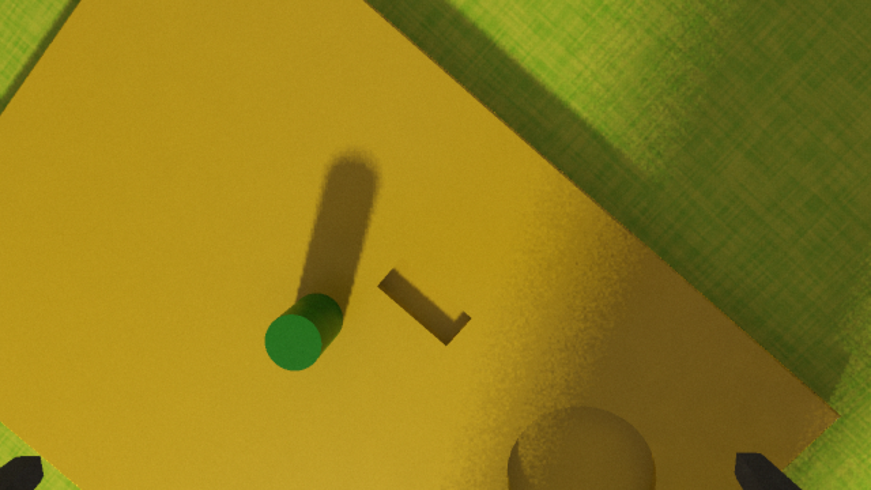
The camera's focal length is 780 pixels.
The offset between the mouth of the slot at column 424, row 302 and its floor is 0.4 cm.
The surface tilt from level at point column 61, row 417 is 0 degrees.
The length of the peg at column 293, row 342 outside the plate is 2.3 cm.
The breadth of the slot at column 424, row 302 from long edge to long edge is 1.0 cm.
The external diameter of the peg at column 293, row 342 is 1.4 cm.
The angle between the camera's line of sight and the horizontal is 79 degrees.
